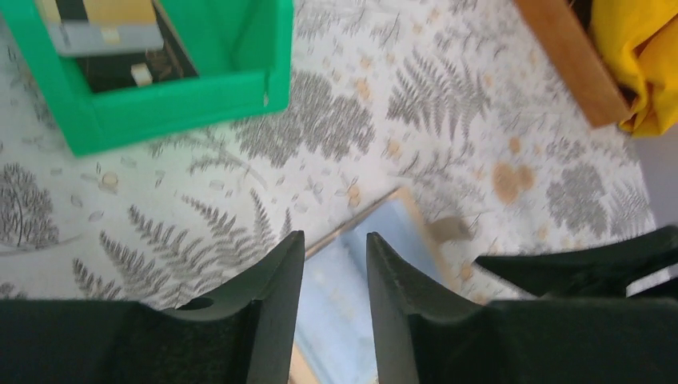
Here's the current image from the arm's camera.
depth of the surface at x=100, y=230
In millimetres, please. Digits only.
188
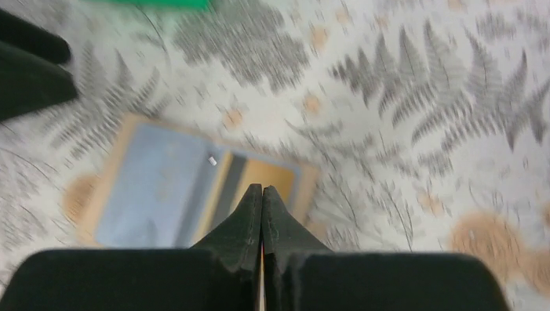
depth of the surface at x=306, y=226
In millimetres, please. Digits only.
242
